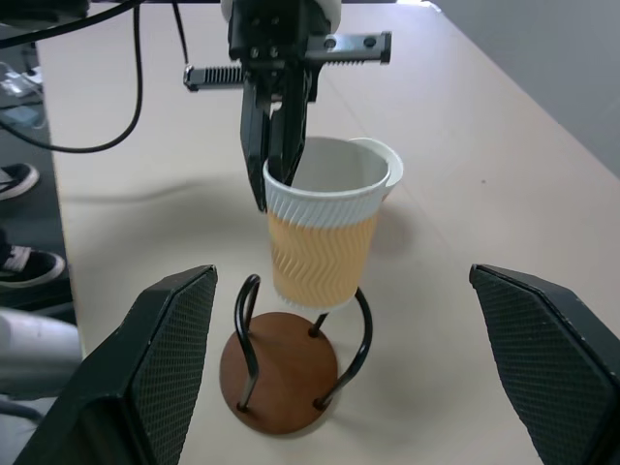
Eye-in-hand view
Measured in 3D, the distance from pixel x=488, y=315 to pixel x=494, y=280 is 11 millimetres.
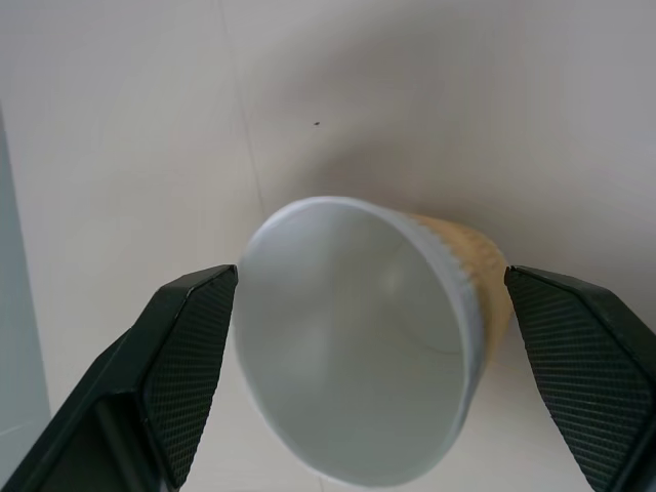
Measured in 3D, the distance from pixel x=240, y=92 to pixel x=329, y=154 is 77 millimetres.
